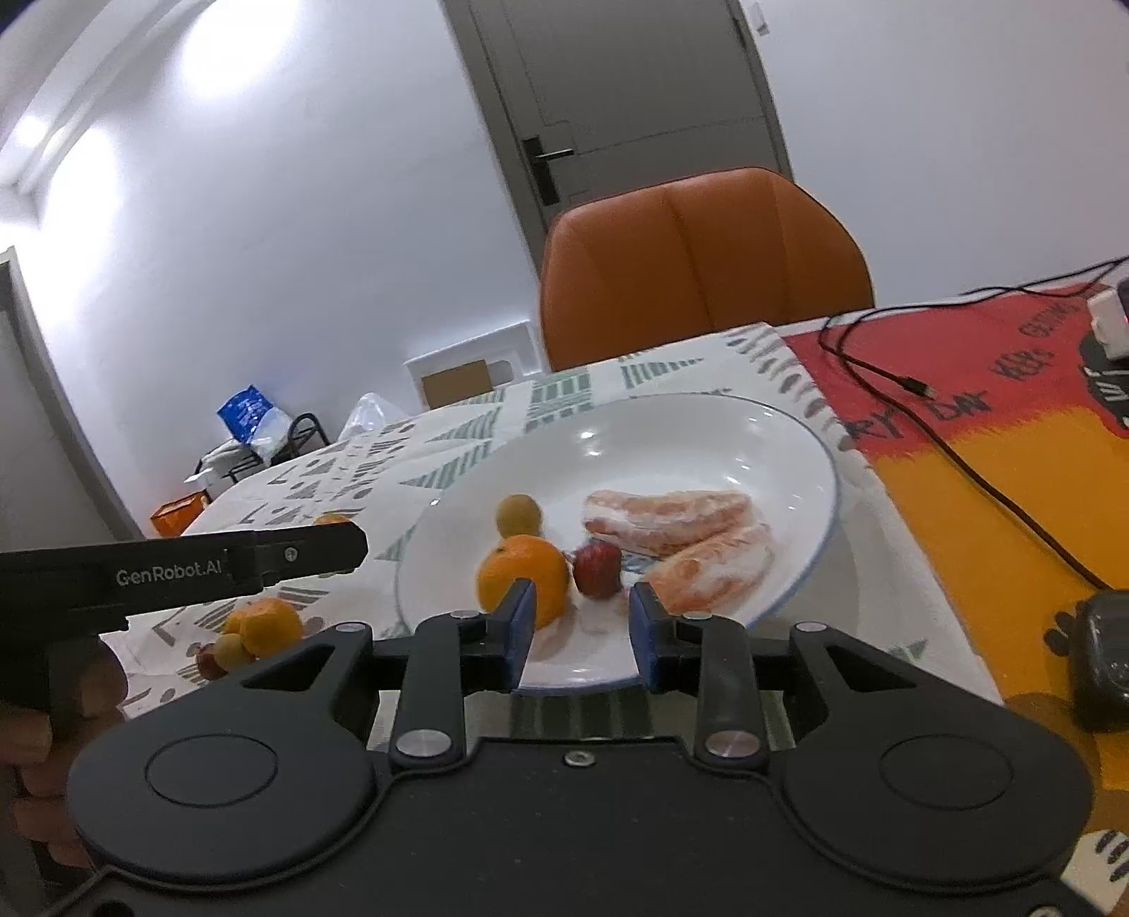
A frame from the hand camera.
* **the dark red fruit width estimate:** 0.021 m
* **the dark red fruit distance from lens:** 0.224 m
